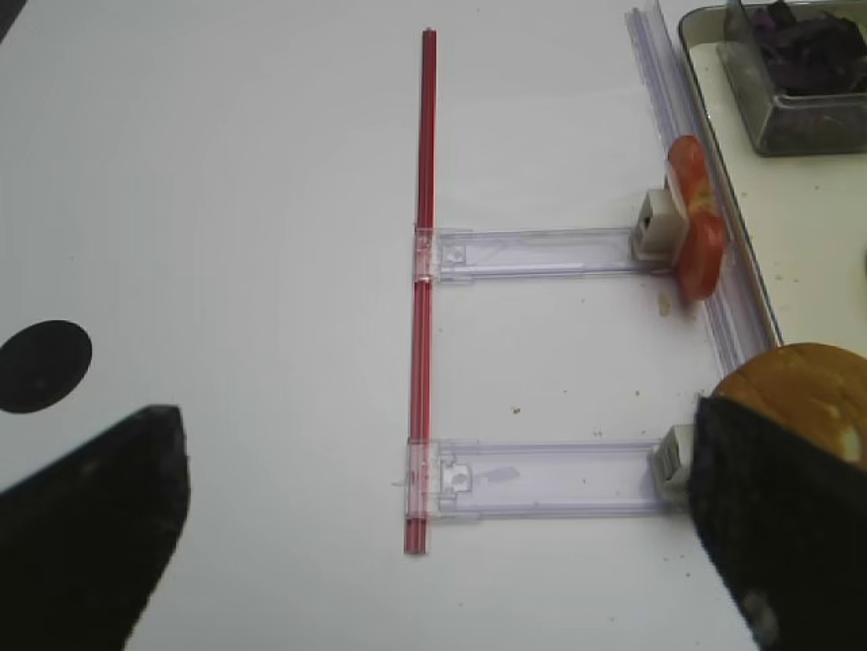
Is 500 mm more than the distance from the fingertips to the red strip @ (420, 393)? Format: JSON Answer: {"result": true}
